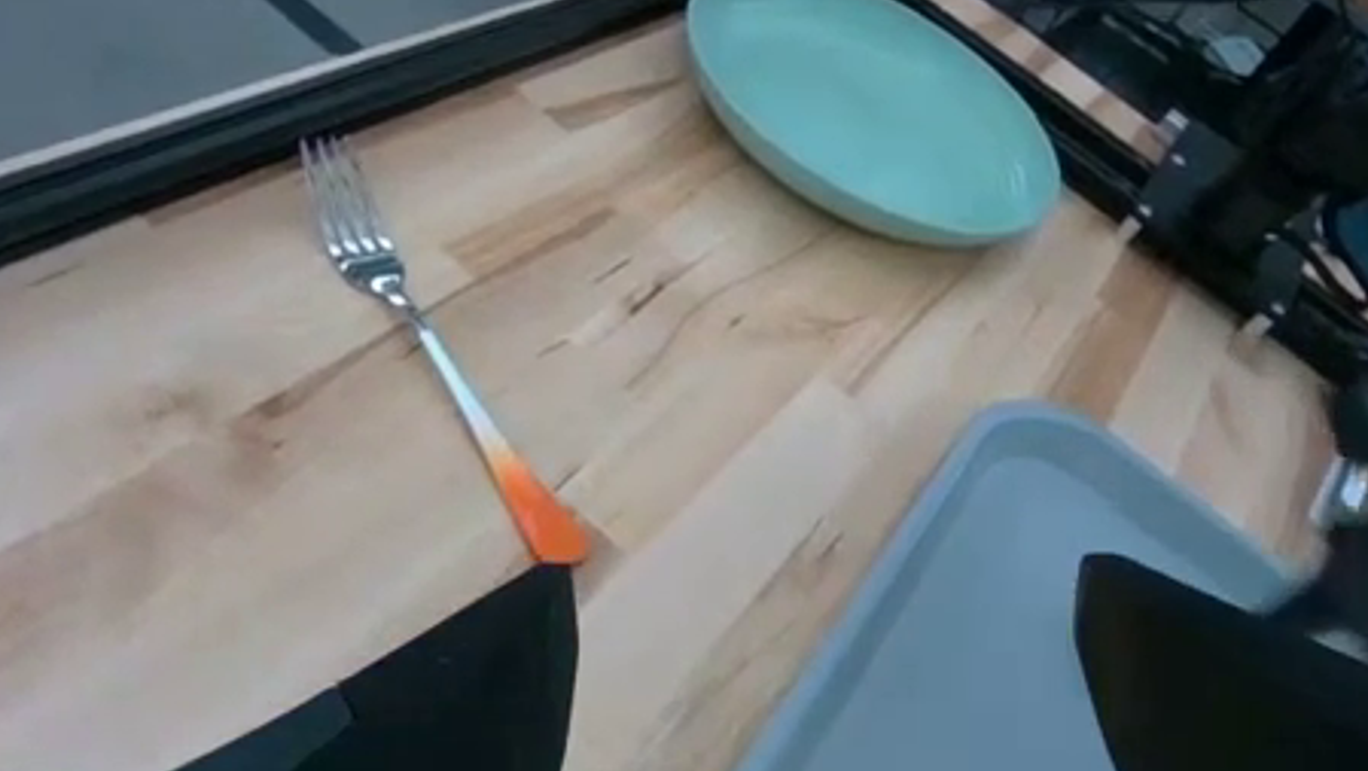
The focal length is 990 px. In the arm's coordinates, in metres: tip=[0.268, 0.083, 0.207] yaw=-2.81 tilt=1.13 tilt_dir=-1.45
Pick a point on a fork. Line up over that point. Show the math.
Fork: pixel (437, 364)
Going straight down, the gripper lands: below the picture
Gap right in the picture ≈ -0.047 m
Gap up in the picture ≈ 0.219 m
Picture right, in the arm's axes = (cos(yaw), sin(yaw)) = (cos(-2.81), sin(-2.81)) = (-0.946, -0.326)
Picture up, in the arm's axes = (-sin(yaw), cos(yaw)) = (0.326, -0.946)
Move = gap right * picture right + gap up * picture up = -0.047 * (-0.946, -0.326) + 0.219 * (0.326, -0.946) = (0.116, -0.192) m
Target = tip + move = (0.268, 0.083) + (0.116, -0.192) = (0.384, -0.109) m
Distance to move = sqrt(0.116^2 + (-0.192)^2) = 0.224 m
Lined up before the move (within 0.02 m)? 0.224 >= 0.02, so no
